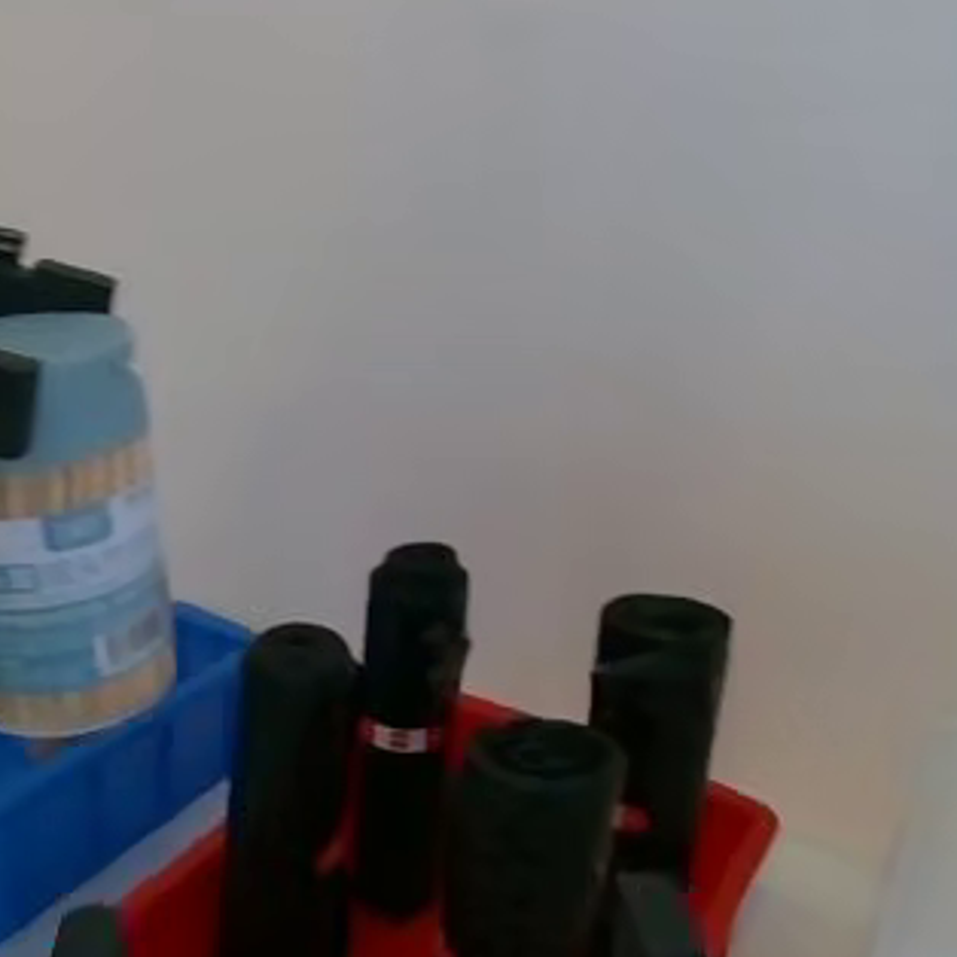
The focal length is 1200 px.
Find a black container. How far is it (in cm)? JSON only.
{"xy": [281, 903], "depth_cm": 39.7}
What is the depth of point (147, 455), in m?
0.246
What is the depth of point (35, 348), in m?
0.226
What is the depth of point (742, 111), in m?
0.494
